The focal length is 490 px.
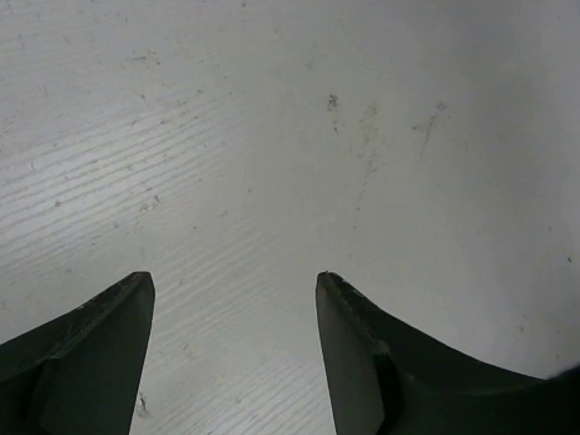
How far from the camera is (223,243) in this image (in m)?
0.24

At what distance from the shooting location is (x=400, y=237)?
0.30m

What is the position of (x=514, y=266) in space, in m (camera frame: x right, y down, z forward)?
(0.159, 0.035, 0.360)

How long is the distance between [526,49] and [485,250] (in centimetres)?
20.0

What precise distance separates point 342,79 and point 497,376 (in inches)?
10.25

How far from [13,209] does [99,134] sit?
0.05 meters

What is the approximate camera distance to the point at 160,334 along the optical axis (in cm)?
21.2

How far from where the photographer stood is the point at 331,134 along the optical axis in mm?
292

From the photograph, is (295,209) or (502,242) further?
(502,242)

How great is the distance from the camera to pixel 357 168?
29.8 centimetres

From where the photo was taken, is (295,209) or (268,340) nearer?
(268,340)

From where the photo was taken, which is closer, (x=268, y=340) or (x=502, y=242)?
(x=268, y=340)

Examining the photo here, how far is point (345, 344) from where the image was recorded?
0.348 feet

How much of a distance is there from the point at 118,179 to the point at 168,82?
0.193 ft

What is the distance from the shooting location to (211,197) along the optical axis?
24.0cm

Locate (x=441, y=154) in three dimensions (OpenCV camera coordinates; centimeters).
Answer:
(10.2, -4.2, 34.3)

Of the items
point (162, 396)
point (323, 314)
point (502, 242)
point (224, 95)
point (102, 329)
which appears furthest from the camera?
point (502, 242)

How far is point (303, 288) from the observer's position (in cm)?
25.8

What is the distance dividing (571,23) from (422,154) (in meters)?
0.28

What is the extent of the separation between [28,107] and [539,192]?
365mm

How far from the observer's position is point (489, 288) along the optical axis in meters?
0.34

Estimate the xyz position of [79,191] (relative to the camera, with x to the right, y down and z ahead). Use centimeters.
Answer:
(-9.2, -1.2, 20.6)

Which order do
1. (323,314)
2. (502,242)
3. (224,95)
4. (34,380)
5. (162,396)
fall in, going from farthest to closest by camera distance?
1. (502,242)
2. (224,95)
3. (162,396)
4. (323,314)
5. (34,380)
